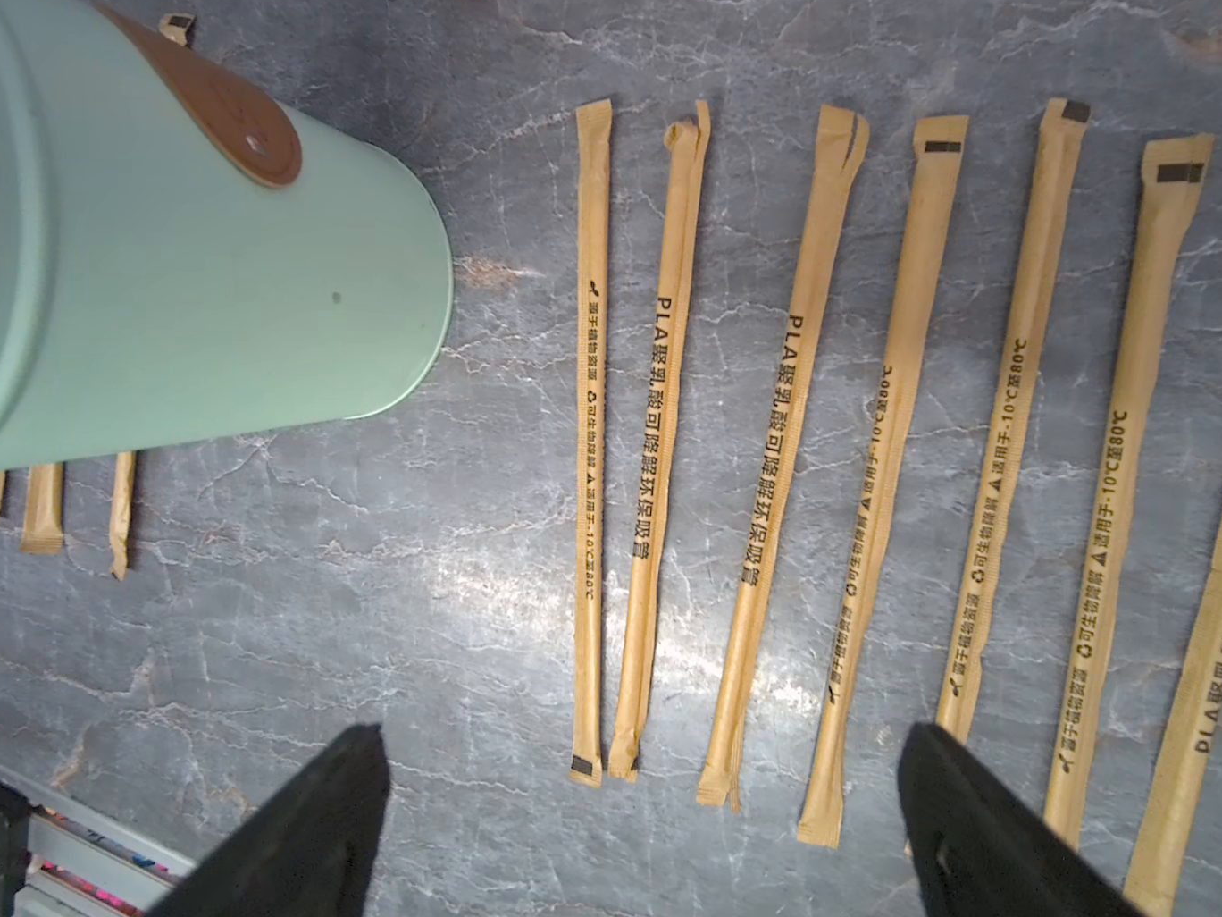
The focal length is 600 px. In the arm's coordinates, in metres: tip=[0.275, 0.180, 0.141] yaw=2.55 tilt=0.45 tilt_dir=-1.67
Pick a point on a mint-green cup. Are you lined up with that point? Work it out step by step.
Mint-green cup: pixel (46, 287)
Where the gripper would land: (719, 547)
Offset right in the picture ≈ -0.108 m
Offset up in the picture ≈ 0.071 m
Picture right, in the arm's axes = (cos(yaw), sin(yaw)) = (cos(2.55), sin(2.55)) = (-0.830, 0.558)
Picture up, in the arm's axes = (-sin(yaw), cos(yaw)) = (-0.558, -0.830)
Move = offset right × picture right + offset up × picture up = -0.108 × (-0.830, 0.558) + 0.071 × (-0.558, -0.830) = (0.050, -0.119) m
New position = tip + move = (0.275, 0.180) + (0.050, -0.119) = (0.325, 0.061) m
Distance to move = √(0.050² + (-0.119)²) = 0.129 m
Lined up (within 0.02 m)? 0.129 ≥ 0.02, so no
